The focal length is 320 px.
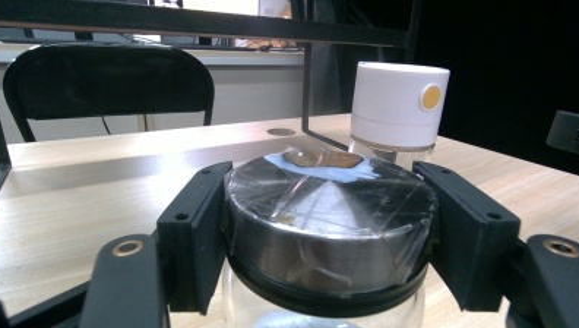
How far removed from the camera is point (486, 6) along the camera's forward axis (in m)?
1.058

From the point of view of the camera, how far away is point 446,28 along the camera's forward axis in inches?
47.84

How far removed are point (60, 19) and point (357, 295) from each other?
0.245m

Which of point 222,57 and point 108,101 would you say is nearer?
point 108,101

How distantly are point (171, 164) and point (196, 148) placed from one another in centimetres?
7.1

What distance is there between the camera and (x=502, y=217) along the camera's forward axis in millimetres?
72

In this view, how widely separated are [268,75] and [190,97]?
2.913 feet

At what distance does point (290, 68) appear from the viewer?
1675 millimetres

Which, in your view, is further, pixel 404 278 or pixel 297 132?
pixel 297 132

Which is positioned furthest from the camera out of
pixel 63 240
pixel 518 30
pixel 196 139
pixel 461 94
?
pixel 461 94

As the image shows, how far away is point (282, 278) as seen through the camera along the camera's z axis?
70 mm

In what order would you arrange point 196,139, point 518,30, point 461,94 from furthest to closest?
point 461,94, point 518,30, point 196,139

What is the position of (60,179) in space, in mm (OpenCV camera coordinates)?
(-259, 17, 358)

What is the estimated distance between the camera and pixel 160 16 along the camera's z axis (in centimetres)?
23.9

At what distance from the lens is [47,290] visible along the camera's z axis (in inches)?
8.05

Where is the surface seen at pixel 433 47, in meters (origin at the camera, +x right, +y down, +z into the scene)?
(0.589, -0.475, 1.292)

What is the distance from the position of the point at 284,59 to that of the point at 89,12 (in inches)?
58.79

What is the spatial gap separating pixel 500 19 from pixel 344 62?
0.654 m

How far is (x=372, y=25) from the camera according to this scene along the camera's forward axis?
1513 mm

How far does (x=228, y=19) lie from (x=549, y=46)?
41.62 inches

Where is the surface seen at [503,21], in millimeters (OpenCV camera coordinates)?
(691, -460, 1016)

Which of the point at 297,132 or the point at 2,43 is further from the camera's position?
the point at 2,43

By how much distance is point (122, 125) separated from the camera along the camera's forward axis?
4.190 ft
